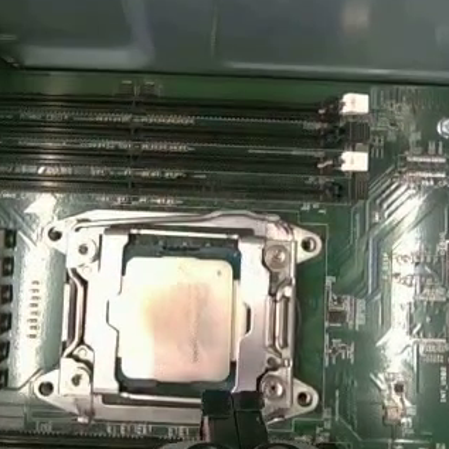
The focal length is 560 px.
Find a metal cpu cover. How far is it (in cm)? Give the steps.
Position in the image: (166, 325)
Opposite edges: (66, 313), (294, 319)
Size in the image = sqrt((294 - 66)^2 + (319 - 313)^2) = 228 px
Real size: about 8.1 cm
Depth = focal length * real size / size in the image = 560 * 8.1 / 228 = 19.9 cm
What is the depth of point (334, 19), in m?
0.17
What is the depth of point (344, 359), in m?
0.20
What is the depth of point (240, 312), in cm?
20.0
